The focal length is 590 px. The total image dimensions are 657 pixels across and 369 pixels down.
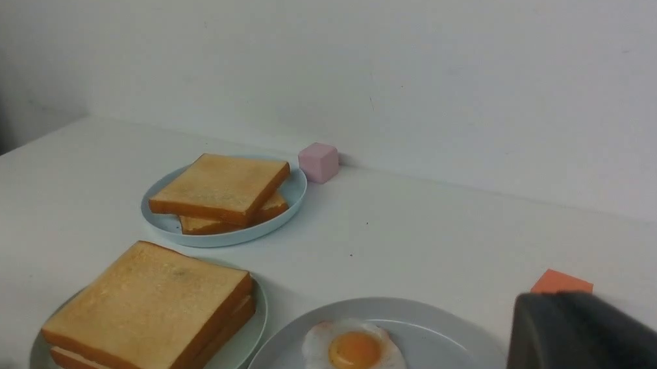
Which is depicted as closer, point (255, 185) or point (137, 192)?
point (255, 185)

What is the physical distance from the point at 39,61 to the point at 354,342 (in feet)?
2.558

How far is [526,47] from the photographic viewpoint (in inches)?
21.84

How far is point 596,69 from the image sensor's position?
0.533 meters

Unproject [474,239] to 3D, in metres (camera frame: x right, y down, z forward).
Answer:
(0.142, 0.054, 0.572)

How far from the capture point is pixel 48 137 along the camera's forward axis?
2.958ft

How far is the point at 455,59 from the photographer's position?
1.952 feet

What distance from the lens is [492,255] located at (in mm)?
549

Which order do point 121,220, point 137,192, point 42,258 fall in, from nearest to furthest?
point 42,258 < point 121,220 < point 137,192

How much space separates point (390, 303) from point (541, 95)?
254 mm

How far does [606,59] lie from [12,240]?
0.631 meters

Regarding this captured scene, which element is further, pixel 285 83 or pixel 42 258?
pixel 285 83

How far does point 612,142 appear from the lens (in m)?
0.559

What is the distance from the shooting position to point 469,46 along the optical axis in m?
0.581

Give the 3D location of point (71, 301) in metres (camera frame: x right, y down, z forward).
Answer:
(-0.208, 0.095, 0.474)

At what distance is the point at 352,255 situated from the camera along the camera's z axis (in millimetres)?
569

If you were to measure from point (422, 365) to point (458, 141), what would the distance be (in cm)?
28.2

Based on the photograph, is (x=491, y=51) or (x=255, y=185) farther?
(x=255, y=185)

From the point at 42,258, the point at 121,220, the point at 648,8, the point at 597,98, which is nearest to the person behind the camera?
the point at 648,8

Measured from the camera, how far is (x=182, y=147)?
824 millimetres

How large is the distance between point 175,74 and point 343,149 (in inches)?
10.60

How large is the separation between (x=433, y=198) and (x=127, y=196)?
36.5cm

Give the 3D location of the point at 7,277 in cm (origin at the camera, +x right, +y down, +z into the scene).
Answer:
(-32.1, 9.4, 58.6)
